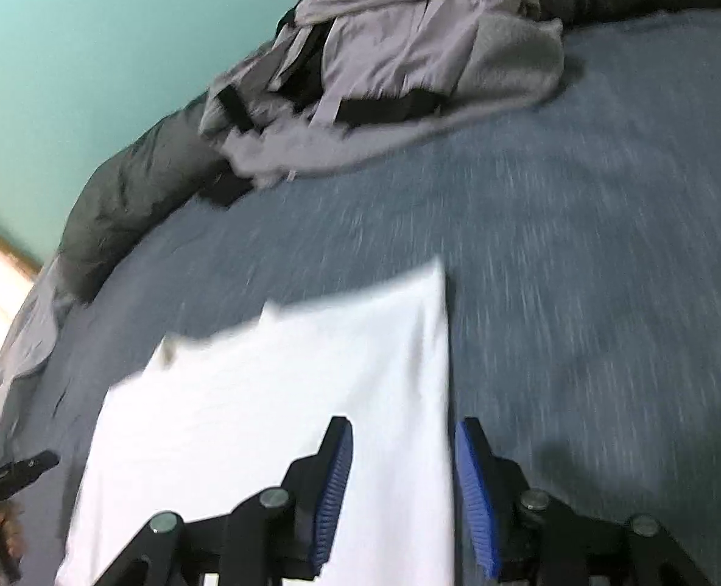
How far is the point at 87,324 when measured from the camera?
0.817m

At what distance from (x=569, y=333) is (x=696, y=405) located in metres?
0.080

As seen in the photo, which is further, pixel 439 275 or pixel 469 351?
pixel 439 275

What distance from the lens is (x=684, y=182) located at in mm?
178

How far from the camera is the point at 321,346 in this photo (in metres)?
0.255

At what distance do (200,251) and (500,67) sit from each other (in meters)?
0.490

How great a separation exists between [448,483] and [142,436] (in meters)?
0.334

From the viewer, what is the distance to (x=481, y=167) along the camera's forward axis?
1.011ft

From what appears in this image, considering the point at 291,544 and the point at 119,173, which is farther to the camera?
the point at 119,173

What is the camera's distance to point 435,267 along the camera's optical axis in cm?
24.8

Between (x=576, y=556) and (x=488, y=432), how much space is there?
124 mm

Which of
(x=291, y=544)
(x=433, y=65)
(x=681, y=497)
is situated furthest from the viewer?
(x=433, y=65)

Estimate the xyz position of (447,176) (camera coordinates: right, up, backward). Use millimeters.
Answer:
(77, 108, -324)

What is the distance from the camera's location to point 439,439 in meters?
0.176

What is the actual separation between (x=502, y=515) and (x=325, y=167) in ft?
1.479

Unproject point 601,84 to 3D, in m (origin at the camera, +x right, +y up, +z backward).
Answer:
(0.251, 0.238, -0.297)

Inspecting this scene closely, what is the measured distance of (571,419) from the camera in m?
0.148

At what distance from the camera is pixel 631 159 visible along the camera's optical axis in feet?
0.716

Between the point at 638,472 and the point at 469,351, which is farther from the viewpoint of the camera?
the point at 469,351

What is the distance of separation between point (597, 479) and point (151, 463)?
14.29 inches

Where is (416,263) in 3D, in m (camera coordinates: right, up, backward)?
(0.041, 0.022, -0.274)

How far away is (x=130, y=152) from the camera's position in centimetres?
83.8

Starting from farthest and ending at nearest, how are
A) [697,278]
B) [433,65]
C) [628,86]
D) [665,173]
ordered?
[433,65] → [628,86] → [665,173] → [697,278]
